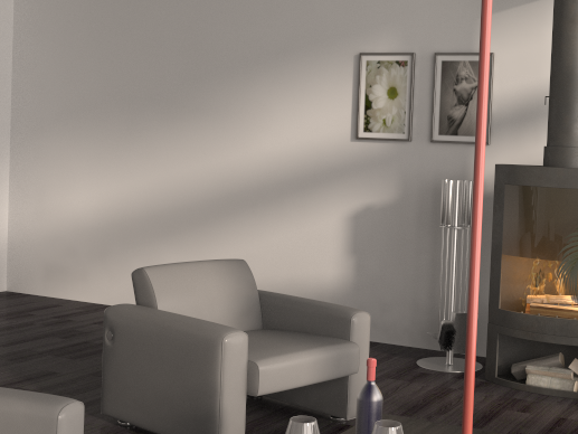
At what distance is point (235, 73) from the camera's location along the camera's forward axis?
23.2 ft

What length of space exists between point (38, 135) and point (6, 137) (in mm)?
305

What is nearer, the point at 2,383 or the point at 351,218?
the point at 2,383

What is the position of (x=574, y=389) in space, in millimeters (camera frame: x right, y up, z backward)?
(1539, -933, -5292)

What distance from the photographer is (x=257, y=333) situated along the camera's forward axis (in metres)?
4.74

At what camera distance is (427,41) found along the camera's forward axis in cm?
634

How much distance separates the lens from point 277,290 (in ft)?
22.9

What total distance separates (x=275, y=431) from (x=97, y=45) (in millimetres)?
4111

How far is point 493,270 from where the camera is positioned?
557 cm

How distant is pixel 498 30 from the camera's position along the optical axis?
20.0ft

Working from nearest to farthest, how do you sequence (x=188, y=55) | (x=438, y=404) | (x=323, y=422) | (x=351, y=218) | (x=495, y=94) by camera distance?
(x=323, y=422), (x=438, y=404), (x=495, y=94), (x=351, y=218), (x=188, y=55)

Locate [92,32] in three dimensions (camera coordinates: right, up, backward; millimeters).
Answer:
(-1510, 1417, -7699)

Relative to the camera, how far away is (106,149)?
25.2 feet

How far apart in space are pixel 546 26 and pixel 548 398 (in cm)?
226

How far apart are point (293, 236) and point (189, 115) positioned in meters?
1.22

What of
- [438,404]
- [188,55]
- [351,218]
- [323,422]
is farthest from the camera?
[188,55]

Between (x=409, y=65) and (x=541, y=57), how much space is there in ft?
2.87

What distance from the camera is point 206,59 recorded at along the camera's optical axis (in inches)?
283

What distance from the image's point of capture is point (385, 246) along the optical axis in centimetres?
657

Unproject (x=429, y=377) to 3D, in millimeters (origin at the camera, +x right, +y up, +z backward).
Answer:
(809, -920, -5674)

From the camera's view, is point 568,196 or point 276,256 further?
point 276,256

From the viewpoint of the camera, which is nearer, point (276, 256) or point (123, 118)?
point (276, 256)

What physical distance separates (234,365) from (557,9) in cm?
270
